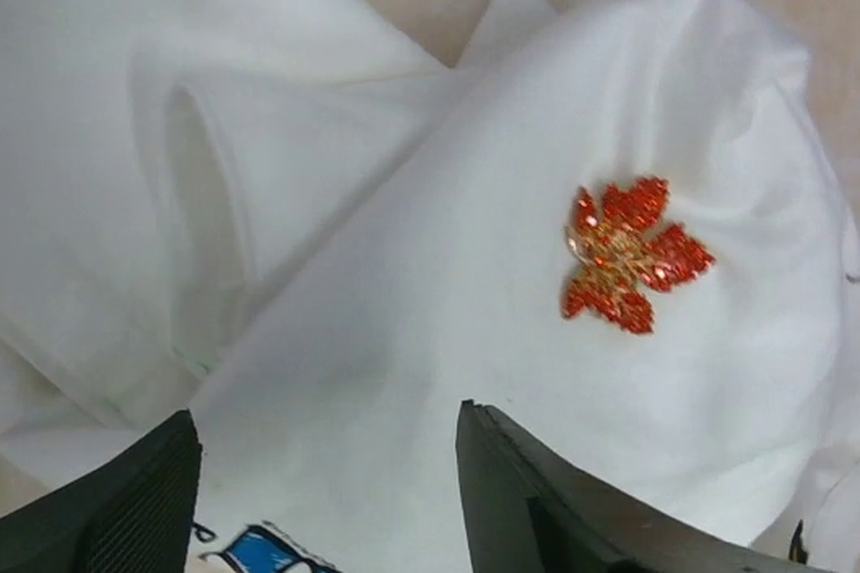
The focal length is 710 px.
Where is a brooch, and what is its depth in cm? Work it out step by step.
Position in the image: (633, 249)
Endpoints: (636, 334), (643, 178)
Size in the image = √((643 − 636)² + (334 − 178)²) = 156 px
Physical size ≈ 4.5 cm
Distance from the camera = focal length × physical size / size in the image = 710 × 4.5 / 156 = 20.5 cm
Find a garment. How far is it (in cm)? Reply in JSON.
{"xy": [231, 207], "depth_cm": 17.4}
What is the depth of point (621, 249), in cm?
20.3
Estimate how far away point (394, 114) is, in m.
0.18
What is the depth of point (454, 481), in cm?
20.1
